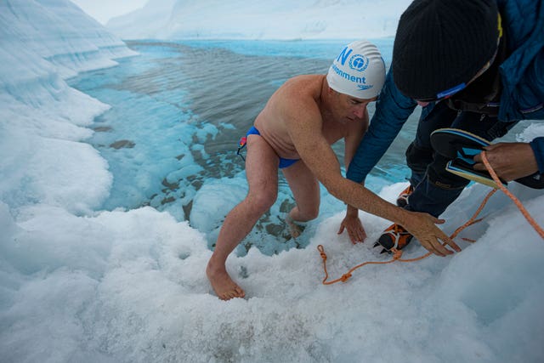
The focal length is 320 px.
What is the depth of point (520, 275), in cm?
93.4
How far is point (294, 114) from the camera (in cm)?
137.9
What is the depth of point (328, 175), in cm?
127.9
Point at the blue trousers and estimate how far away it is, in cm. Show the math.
Pixel: (434, 163)
Edge pixels: (412, 210), (468, 111)
Span in the image = √((468 - 412)² + (210 - 111)²) = 114 px
Actual span ≈ 50.6 cm
Distance = focal length × actual span / span in the image = 320 × 50.6 / 114 = 142.0 cm
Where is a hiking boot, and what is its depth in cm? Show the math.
Pixel: (393, 238)
Edge pixels: (374, 246), (409, 233)
Span in the image = √((409 - 374)² + (246 - 233)²) = 37 px
Actual span ≈ 17.7 cm
Distance = focal length × actual span / span in the image = 320 × 17.7 / 37 = 153.1 cm
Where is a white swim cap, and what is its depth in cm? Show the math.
Pixel: (358, 70)
Edge pixels: (339, 92), (376, 48)
Span in the image = √((376 - 339)² + (92 - 48)²) = 57 px
Actual span ≈ 25.5 cm
Distance = focal length × actual span / span in the image = 320 × 25.5 / 57 = 143.2 cm
